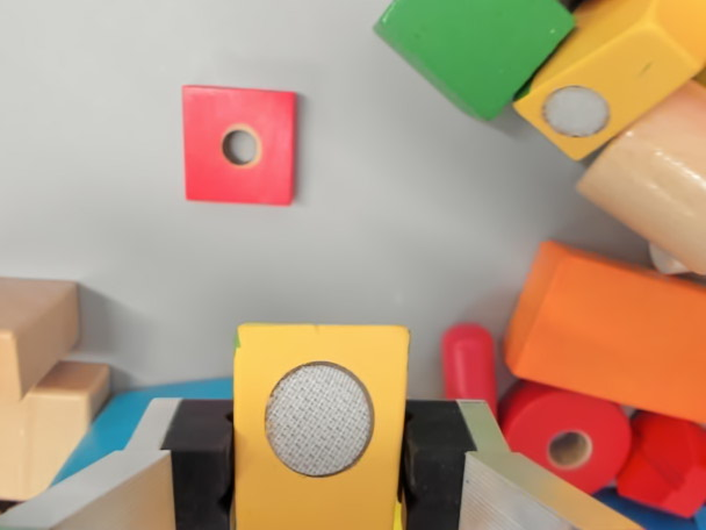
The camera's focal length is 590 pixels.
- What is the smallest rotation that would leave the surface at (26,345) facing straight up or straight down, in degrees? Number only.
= 89
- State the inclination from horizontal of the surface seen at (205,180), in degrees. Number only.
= 2
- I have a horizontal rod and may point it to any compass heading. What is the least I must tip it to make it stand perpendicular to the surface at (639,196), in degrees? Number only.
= 45
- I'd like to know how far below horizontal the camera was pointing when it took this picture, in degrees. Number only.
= 72
